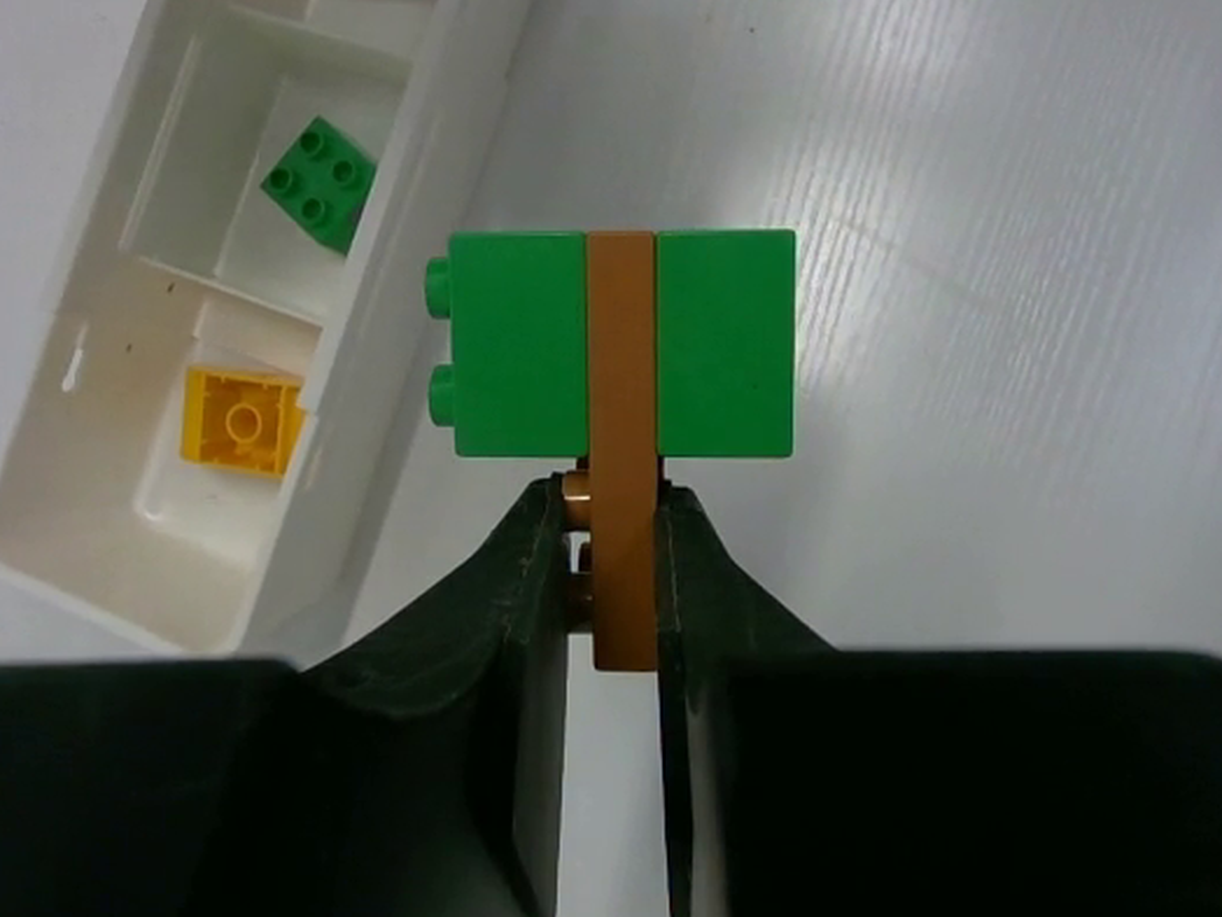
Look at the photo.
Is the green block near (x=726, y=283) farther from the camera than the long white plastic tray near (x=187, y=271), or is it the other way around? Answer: long white plastic tray
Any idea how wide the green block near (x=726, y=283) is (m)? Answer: 0.018
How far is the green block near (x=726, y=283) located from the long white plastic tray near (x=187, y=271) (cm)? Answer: 23.4
